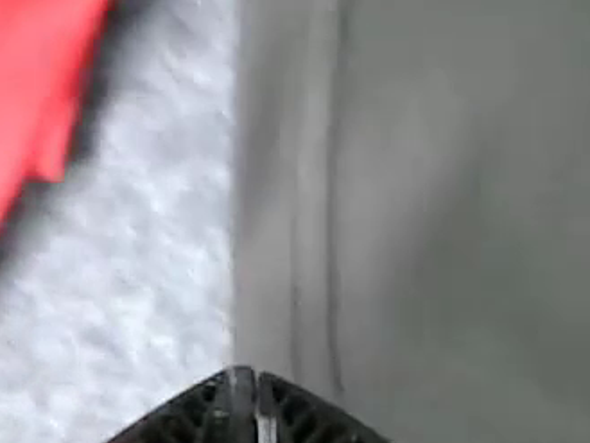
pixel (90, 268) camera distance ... 14.5 cm.
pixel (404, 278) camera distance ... 14.0 cm.
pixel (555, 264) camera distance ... 14.0 cm.
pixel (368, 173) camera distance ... 14.0 cm.
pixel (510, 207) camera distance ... 14.0 cm.
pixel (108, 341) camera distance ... 14.6 cm.
